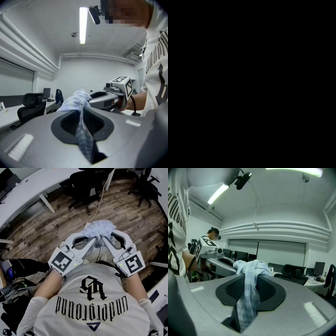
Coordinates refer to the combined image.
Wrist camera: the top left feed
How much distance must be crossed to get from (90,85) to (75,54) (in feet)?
5.433

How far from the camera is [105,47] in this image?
2.104m

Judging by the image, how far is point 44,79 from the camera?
1.663 meters

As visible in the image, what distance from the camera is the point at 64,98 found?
7.402 feet

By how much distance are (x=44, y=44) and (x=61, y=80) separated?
177.9 centimetres

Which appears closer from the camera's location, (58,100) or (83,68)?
(58,100)

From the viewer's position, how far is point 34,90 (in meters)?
1.185

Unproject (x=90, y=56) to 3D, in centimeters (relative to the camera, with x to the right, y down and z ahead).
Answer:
(31.0, -133.8, 221.7)

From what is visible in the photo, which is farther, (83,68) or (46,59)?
(83,68)

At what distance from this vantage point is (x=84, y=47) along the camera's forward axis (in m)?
2.166

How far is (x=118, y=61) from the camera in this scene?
267.8cm

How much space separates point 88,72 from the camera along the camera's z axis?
96.46 inches

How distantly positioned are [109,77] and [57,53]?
311.4cm

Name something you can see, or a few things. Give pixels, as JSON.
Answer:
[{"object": "garment", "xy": [79, 108]}]

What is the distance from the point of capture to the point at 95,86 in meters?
2.417

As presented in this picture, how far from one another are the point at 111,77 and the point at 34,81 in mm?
3439

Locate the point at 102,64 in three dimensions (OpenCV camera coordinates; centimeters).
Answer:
(104.4, -108.4, 255.5)

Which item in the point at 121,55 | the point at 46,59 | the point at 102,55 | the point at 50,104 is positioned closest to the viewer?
the point at 46,59
